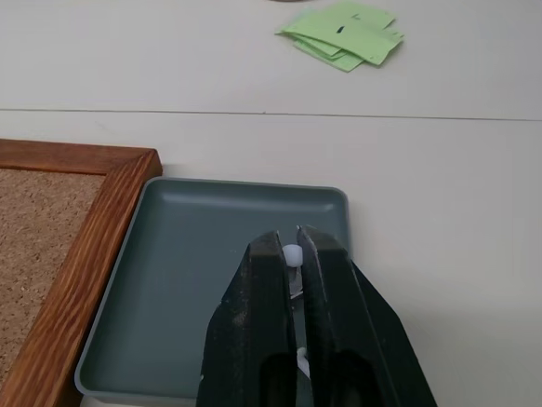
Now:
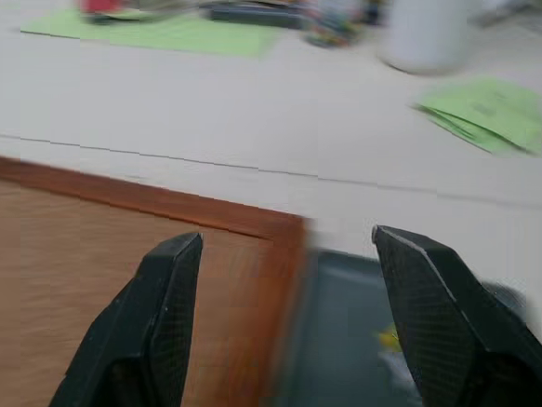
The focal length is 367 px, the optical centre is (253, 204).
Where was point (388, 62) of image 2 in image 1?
out of view
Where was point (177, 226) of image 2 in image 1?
[10, 175]
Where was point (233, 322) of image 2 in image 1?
[62, 257]
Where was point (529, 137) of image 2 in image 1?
[382, 53]
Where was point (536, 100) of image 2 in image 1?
[394, 18]
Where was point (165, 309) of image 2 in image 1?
on the gripper
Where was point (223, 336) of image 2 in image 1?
[50, 272]
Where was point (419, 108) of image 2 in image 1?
[283, 34]
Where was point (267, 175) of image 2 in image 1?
[120, 115]
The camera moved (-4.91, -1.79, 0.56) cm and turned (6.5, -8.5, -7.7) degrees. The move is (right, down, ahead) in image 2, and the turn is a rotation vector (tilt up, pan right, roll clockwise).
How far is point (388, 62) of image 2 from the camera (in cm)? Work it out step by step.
In image 1: out of view, so can't triangulate
Depth ≈ 34.2 cm
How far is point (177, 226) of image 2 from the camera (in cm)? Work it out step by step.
In image 1: (10, 175)
Lens distortion: small
Corrected for the turn = (10, 175) rotated by (-6.5, 8.5, 7.7) degrees = (86, 191)
Parallax in x = 86 - 177 = -91 px
Pixels from centre = 86 - 253 = -167 px
Depth = (focal length × move right - pixels from centre × move ahead) / parallax = (367 × (-4.91) - (-167) × 0.56) / (-91) = (-1801.97 - (-93.52)) / (-91) = -1708.45 / (-91) = 18.8 cm
